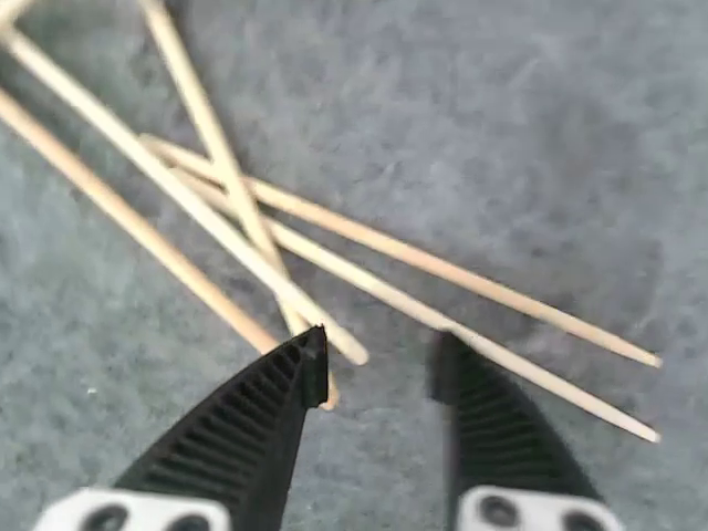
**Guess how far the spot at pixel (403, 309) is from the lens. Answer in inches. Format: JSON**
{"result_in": 6.6}

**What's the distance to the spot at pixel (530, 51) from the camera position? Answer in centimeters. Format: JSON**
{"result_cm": 17.0}

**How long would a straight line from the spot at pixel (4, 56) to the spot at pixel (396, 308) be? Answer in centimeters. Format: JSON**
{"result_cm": 14.1}

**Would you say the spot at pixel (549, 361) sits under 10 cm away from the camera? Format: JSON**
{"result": false}

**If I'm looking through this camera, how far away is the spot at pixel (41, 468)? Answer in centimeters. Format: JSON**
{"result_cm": 15.7}

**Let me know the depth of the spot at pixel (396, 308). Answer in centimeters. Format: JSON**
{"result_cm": 16.8}

